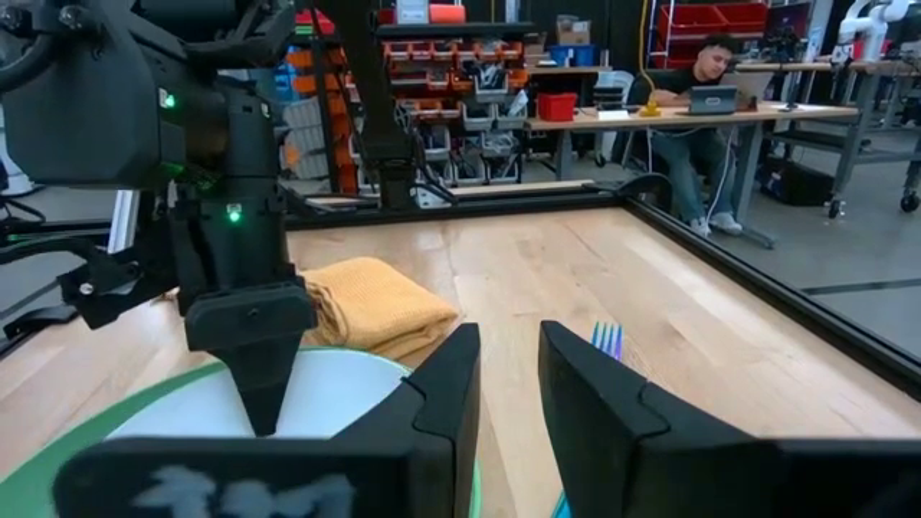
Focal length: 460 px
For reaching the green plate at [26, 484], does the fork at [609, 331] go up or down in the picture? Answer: Down
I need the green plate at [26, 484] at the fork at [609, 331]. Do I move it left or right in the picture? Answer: Right
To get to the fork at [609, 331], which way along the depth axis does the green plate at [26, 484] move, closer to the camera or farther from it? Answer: Farther
